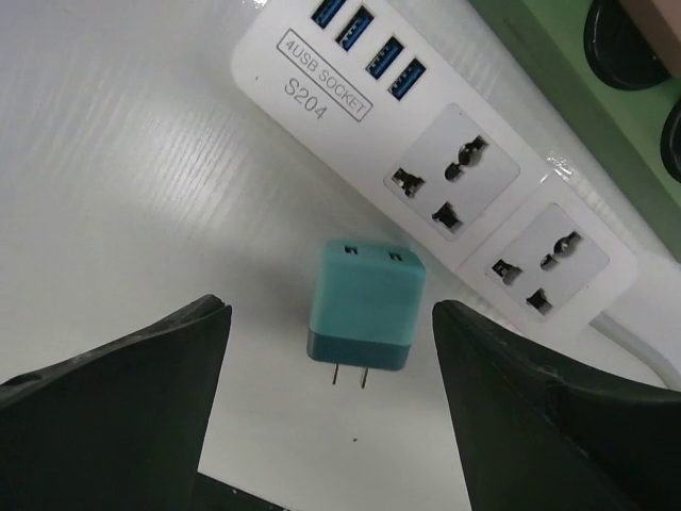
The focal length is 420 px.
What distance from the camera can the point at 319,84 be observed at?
12.8 cm

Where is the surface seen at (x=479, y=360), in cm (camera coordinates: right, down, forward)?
(3.5, 2.6, 10.2)

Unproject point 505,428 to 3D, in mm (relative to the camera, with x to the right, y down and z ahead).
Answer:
(35, 37, 86)

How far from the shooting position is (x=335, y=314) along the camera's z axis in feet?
0.523

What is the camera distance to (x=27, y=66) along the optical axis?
15.2 cm

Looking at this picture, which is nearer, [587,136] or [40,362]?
[587,136]

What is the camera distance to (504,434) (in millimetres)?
86

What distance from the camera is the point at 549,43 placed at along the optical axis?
0.425ft

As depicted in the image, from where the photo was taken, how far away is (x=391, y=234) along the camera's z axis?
0.578 ft

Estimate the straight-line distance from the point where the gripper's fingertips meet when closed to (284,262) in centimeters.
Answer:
3.9

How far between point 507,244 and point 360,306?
57 millimetres

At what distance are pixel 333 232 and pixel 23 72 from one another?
13.0cm

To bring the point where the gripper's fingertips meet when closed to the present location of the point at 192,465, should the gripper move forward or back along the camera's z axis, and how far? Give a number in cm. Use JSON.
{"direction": "back", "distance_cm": 3.6}

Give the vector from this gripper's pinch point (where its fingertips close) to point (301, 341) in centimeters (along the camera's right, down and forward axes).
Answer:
(-1.4, 2.2, 4.2)

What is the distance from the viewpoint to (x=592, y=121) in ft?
0.477

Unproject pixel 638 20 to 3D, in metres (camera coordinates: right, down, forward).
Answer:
(0.085, -0.066, 0.118)

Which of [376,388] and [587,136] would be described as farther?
[376,388]

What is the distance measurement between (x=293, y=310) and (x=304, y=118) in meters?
0.088

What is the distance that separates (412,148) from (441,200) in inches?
0.80

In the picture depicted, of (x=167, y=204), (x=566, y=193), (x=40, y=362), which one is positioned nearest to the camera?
(x=566, y=193)

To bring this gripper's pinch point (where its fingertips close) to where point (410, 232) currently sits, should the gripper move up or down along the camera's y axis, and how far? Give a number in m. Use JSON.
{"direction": "up", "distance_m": 0.025}

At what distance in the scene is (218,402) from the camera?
20.3 cm

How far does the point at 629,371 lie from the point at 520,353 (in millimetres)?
155

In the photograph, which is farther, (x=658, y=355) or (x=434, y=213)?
(x=658, y=355)

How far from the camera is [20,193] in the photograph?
16.7cm

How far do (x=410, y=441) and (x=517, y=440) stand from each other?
0.145m

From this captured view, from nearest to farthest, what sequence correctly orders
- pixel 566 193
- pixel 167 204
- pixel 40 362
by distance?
1. pixel 566 193
2. pixel 167 204
3. pixel 40 362
